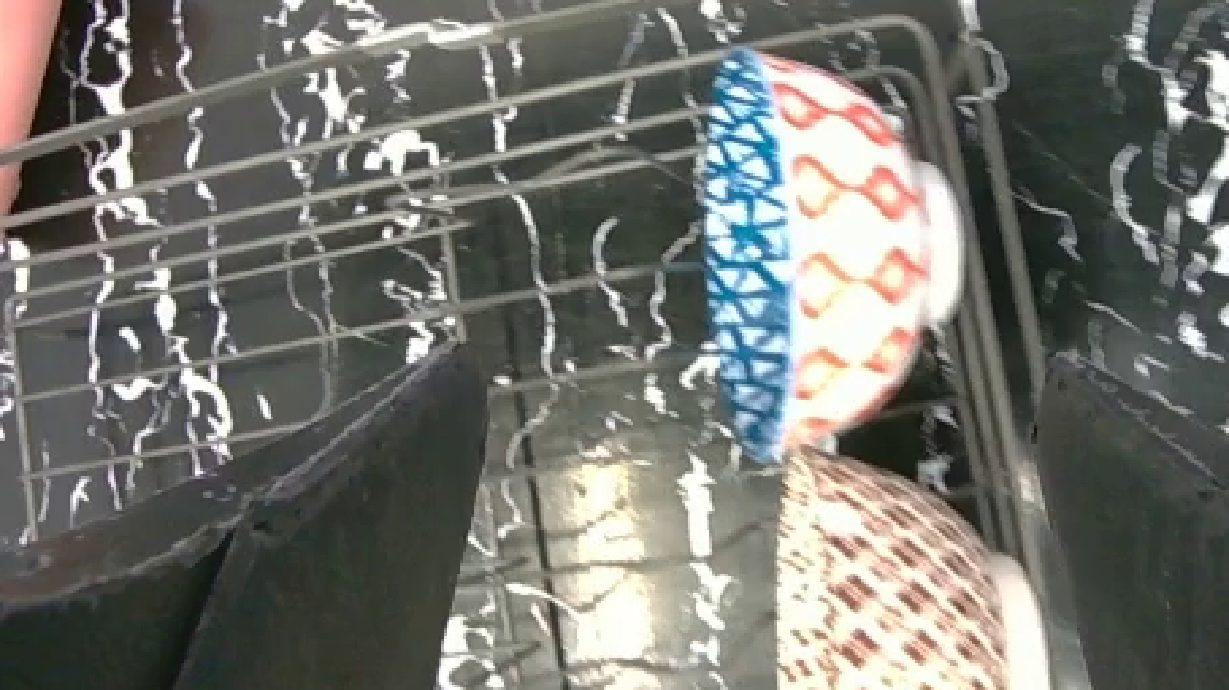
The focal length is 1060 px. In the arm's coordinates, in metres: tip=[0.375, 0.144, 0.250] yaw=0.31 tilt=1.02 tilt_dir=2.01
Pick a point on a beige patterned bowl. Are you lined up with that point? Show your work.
Beige patterned bowl: at (905, 626)
Spot straight below the gripper: (858, 382)
Error right in the image: about 0.011 m
Error up in the image: about -0.058 m
Image right, in the arm's axes = (cos(yaw), sin(yaw)) = (cos(0.31), sin(0.31)) = (0.952, 0.305)
Image up, in the arm's axes = (-sin(yaw), cos(yaw)) = (-0.305, 0.952)
Move = error right * image right + error up * image up = 0.011 * (0.952, 0.305) + (-0.058) * (-0.305, 0.952) = (0.028, -0.052) m
Target = tip + move = (0.375, 0.144) + (0.028, -0.052) = (0.403, 0.092) m
Length of the move = sqrt(0.028^2 + (-0.052)^2) = 0.059 m
Lined up (within 0.02 m)? 0.059 >= 0.02, so no
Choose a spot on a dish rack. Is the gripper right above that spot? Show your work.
Dish rack: at (280, 234)
Spot straight below the gripper: (858, 382)
Error right in the image: about -0.246 m
Error up in the image: about 0.063 m
Image right, in the arm's axes = (cos(yaw), sin(yaw)) = (cos(0.31), sin(0.31)) = (0.952, 0.305)
Image up, in the arm's axes = (-sin(yaw), cos(yaw)) = (-0.305, 0.952)
Move = error right * image right + error up * image up = -0.246 * (0.952, 0.305) + 0.063 * (-0.305, 0.952) = (-0.253, -0.015) m
Target = tip + move = (0.375, 0.144) + (-0.253, -0.015) = (0.122, 0.129) m
Length of the move = sqrt((-0.253)^2 + (-0.015)^2) = 0.253 m
Lined up (within 0.02 m)? 0.253 >= 0.02, so no
